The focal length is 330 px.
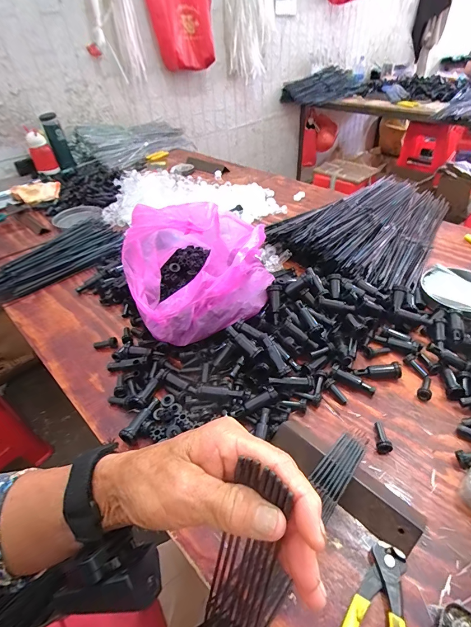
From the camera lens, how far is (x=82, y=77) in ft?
5.080

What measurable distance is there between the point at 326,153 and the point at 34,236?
217.7cm

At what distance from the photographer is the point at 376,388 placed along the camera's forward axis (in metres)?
0.456

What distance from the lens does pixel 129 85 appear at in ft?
5.183

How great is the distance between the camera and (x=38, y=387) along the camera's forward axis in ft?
4.734

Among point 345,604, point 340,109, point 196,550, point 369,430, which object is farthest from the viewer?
point 340,109

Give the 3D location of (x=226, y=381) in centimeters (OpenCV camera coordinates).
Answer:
(-1.2, 10.0, 47.5)

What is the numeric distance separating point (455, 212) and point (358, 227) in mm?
2097

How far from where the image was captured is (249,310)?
1.689 ft

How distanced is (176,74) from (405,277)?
1687mm

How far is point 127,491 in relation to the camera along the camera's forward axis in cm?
20.3

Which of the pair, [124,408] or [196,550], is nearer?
[196,550]

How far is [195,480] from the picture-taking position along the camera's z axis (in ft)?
0.618

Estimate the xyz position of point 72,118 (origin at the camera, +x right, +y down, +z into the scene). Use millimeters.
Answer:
(-716, -859, 1499)

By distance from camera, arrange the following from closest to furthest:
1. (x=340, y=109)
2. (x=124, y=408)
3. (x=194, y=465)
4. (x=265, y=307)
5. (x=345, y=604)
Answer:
(x=194, y=465) → (x=345, y=604) → (x=124, y=408) → (x=265, y=307) → (x=340, y=109)

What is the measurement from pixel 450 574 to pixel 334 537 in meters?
0.110

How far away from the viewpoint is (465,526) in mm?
329

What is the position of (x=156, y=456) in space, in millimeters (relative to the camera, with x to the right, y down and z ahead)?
(-50, 91, 209)

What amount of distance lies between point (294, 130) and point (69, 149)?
1497 millimetres

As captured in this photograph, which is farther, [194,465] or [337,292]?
[337,292]

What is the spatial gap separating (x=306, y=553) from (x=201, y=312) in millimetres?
373

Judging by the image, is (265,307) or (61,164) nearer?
(265,307)

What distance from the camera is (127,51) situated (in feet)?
5.073
